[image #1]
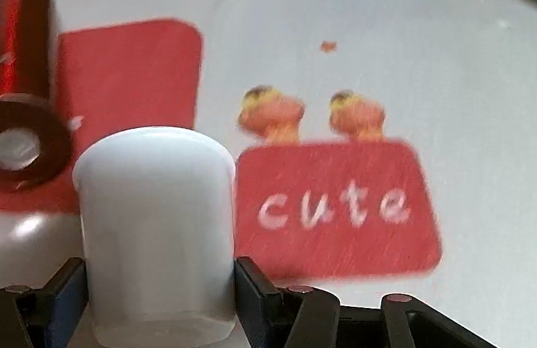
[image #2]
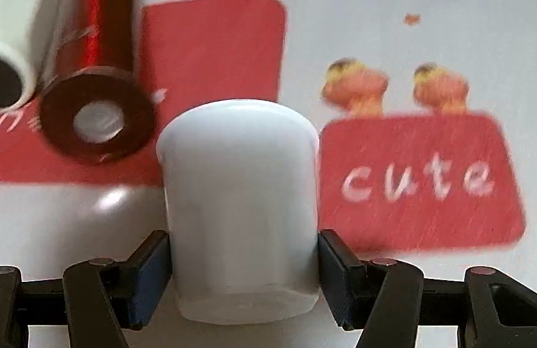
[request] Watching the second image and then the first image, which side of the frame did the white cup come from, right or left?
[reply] right
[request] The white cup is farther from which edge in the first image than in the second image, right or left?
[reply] right
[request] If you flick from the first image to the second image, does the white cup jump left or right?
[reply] right
